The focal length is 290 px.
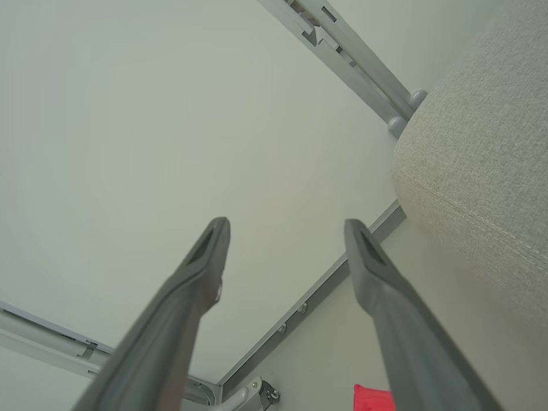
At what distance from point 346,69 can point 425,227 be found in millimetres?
377

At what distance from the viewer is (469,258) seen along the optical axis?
25.3cm

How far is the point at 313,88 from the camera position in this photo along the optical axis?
56.9 cm

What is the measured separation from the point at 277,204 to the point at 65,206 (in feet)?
1.530

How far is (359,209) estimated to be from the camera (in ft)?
2.255

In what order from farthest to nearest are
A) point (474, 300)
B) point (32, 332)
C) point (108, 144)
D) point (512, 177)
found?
point (32, 332) > point (108, 144) > point (474, 300) > point (512, 177)

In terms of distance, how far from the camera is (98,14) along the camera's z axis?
48.2 cm

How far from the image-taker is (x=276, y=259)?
0.728 metres

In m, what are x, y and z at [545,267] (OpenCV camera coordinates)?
(0.171, 0.039, 0.173)

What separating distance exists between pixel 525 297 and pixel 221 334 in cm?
76.1

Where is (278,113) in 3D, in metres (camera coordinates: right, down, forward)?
(0.010, -0.188, 0.583)

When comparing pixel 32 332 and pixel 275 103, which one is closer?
pixel 275 103

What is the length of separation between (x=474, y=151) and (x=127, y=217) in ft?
2.135

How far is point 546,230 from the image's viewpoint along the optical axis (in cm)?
17.4

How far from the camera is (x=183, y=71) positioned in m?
0.535

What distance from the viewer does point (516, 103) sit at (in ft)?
0.719

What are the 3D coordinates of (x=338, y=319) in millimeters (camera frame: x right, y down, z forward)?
(165, 292, 733)

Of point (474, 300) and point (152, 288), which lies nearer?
point (474, 300)

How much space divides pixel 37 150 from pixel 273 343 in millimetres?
801

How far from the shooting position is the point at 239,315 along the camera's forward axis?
0.791 metres

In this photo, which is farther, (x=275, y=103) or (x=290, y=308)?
(x=290, y=308)

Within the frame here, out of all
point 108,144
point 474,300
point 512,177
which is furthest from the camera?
point 108,144

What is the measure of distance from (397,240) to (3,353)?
0.932 meters
